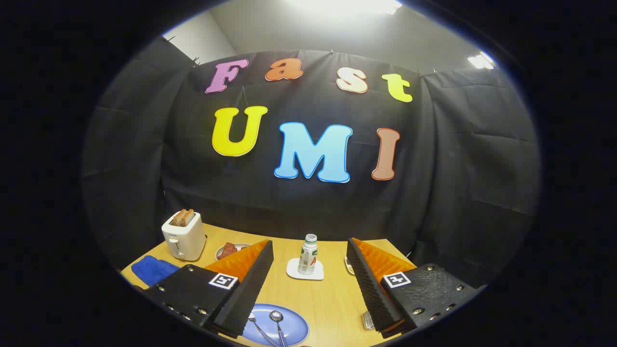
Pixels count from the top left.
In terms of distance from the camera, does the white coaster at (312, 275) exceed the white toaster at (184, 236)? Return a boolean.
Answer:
true
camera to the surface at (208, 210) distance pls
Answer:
733 mm
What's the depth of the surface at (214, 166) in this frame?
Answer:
700 mm
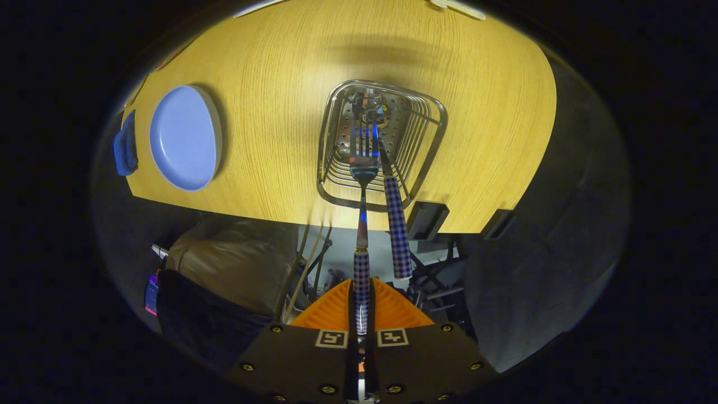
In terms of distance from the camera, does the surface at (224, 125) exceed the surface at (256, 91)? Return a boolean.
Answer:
true
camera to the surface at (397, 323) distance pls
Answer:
78 mm
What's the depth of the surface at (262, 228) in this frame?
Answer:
445 mm
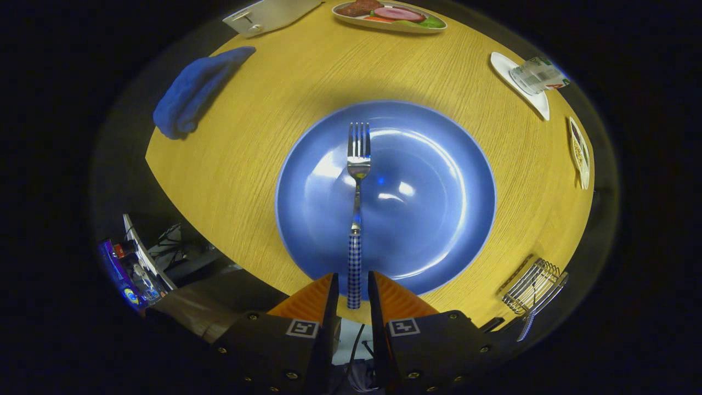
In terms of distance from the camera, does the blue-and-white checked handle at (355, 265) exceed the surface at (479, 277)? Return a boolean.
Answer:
false
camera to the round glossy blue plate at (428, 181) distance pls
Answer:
159 mm
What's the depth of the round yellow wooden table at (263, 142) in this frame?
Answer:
167 mm
